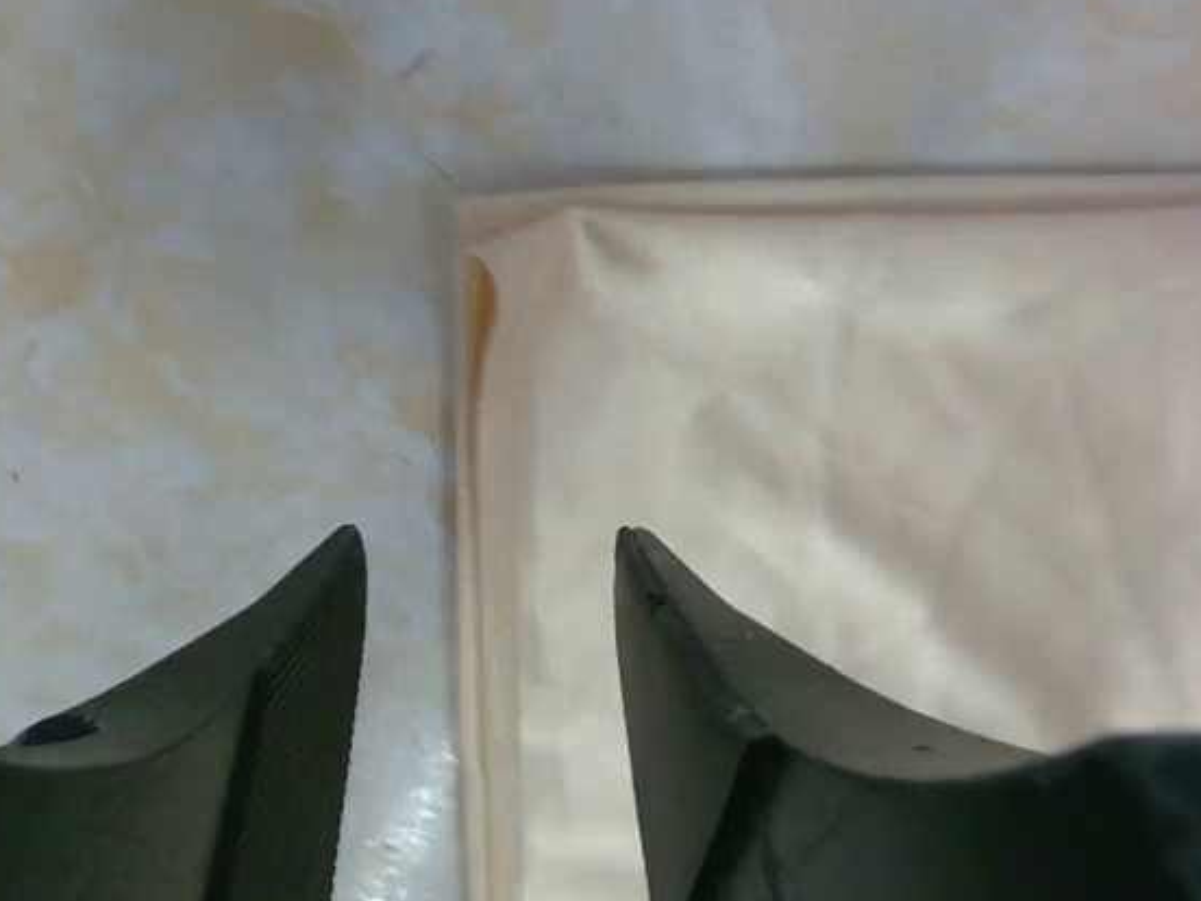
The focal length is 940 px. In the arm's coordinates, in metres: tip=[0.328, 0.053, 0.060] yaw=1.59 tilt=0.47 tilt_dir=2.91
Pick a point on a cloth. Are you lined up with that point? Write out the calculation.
Cloth: at (986, 410)
Going straight down, the gripper lands at: (461, 428)
Error right in the picture ≈ 0.117 m
Error up in the picture ≈ -0.001 m
Picture right, in the arm's axes = (cos(yaw), sin(yaw)) = (cos(1.59), sin(1.59)) = (-0.019, 1.000)
Picture up, in the arm's axes = (-sin(yaw), cos(yaw)) = (-1.000, -0.019)
Move = error right × picture right + error up × picture up = 0.117 × (-0.019, 1.000) + (-0.001) × (-1.000, -0.019) = (-0.001, 0.117) m
New position = tip + move = (0.328, 0.053) + (-0.001, 0.117) = (0.327, 0.170) m
Distance to move = √((-0.001)² + 0.117²) = 0.117 m
Lined up (within 0.02 m)? 0.117 ≥ 0.02, so no
